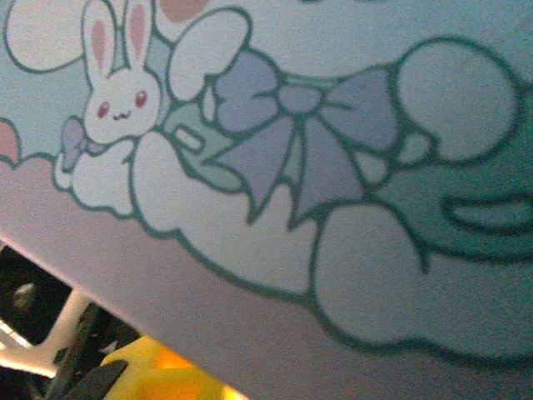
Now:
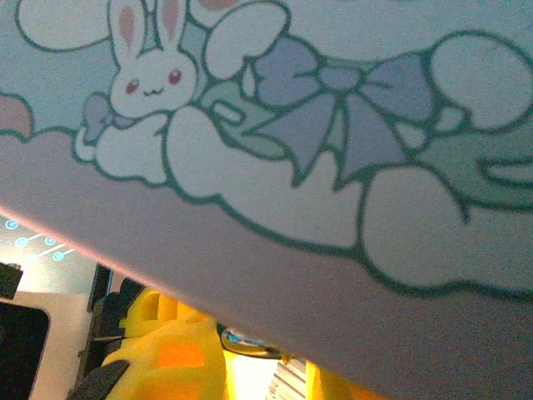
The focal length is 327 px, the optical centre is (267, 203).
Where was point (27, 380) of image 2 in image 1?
out of view
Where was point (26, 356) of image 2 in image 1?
out of view
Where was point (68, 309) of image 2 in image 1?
out of view
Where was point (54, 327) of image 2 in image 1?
out of view
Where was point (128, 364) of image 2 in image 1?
on the gripper
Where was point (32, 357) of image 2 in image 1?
out of view
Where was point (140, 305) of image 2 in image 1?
out of view
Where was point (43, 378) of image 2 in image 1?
out of view
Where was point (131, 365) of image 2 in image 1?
on the gripper
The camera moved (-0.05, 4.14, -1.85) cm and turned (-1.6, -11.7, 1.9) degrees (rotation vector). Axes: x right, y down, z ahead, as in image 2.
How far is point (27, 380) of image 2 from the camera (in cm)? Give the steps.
Match in image 1: out of view, so can't triangulate
Depth ≈ 12.1 cm
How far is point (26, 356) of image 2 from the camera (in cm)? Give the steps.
Match in image 1: out of view, so can't triangulate
Depth ≈ 12.2 cm
